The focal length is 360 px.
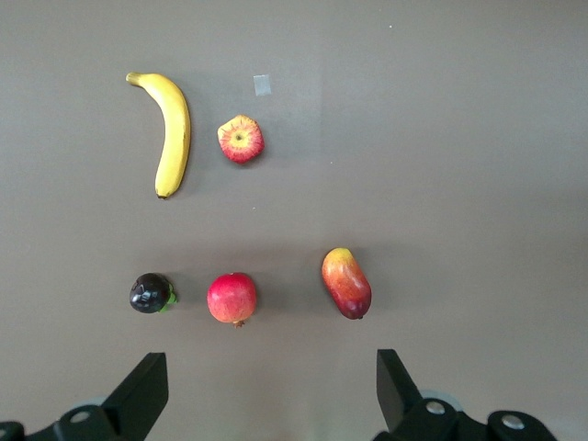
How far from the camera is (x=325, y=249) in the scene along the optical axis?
60.1cm

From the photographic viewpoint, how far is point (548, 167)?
0.589 meters

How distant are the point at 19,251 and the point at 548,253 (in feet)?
2.944

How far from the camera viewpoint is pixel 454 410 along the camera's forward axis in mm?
102

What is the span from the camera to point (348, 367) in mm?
644

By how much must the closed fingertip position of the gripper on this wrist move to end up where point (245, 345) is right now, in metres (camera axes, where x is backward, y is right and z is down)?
(-0.464, -0.080, 0.153)

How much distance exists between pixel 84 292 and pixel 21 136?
0.875 ft

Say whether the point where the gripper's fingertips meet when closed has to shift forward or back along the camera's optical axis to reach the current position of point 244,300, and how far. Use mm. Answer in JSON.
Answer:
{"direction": "forward", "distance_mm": 381}

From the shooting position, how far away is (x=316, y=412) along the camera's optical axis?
0.659 m

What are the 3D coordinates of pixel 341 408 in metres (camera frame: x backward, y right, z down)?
(-0.660, 0.083, 0.343)

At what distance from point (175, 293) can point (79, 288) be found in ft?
0.533

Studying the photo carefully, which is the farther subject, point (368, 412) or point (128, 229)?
point (368, 412)

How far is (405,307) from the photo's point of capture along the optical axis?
2.053 feet

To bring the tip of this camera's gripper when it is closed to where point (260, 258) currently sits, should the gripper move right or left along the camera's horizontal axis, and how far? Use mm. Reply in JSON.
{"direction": "left", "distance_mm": 51}

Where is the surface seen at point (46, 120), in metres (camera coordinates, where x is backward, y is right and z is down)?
(-0.547, -0.388, -0.161)

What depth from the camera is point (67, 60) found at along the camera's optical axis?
53.2cm

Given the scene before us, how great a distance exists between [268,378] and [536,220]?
1.785 ft

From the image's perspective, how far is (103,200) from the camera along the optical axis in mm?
573

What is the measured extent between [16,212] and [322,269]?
50.3 cm

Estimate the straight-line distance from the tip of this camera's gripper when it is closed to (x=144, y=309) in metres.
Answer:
0.444

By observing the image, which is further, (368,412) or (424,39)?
(368,412)

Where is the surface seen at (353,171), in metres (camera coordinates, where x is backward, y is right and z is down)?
(-0.579, 0.091, -0.086)

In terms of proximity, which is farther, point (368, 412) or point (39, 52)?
point (368, 412)

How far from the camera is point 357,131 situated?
1.861 ft

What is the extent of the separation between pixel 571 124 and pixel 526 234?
0.191 m
